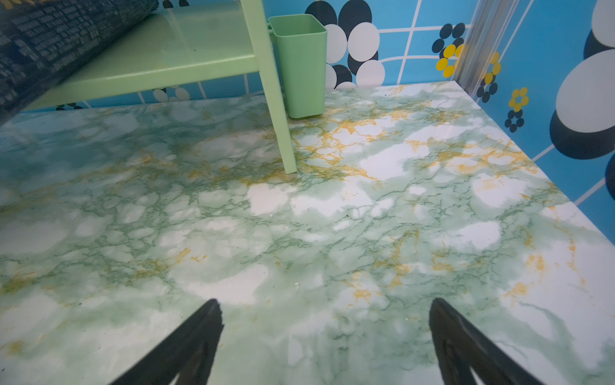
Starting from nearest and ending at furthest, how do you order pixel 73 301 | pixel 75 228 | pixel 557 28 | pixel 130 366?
pixel 130 366 → pixel 73 301 → pixel 75 228 → pixel 557 28

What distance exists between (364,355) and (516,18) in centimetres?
47.2

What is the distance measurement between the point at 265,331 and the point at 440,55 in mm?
496

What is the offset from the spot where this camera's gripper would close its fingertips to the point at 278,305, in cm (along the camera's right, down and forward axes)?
(-3.1, 3.3, 6.9)

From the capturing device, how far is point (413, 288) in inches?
6.65

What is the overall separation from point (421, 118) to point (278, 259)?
273 millimetres

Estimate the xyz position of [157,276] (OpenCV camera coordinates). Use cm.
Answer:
(-13.7, 6.9, 18.1)

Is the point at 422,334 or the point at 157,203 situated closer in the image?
the point at 422,334

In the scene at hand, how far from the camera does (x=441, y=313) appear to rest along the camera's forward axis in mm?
82

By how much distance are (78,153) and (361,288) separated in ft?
1.299

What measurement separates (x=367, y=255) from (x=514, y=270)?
0.386 feet

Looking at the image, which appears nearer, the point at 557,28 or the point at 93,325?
the point at 93,325

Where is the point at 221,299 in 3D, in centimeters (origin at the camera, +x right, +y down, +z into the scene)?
(-7.6, 8.1, 16.8)

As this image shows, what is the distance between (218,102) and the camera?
36.8 cm

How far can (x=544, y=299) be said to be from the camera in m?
0.161

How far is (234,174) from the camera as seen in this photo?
0.256 metres

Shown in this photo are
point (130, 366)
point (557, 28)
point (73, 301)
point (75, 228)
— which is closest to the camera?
point (130, 366)

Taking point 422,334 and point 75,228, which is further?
point 75,228

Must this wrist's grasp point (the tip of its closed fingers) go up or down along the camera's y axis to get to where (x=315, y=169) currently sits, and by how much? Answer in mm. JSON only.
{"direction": "up", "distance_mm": 72}

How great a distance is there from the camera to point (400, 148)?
0.902 ft

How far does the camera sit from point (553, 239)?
0.191 metres

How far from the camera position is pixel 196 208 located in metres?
0.225

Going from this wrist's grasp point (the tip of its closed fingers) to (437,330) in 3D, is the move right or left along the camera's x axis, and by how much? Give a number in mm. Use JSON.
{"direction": "right", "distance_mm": 47}

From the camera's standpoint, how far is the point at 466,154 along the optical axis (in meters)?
0.264

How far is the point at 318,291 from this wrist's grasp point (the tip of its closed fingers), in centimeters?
7.8

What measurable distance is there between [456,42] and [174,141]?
505 millimetres

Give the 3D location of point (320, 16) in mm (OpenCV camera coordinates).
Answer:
(2, -255, 342)
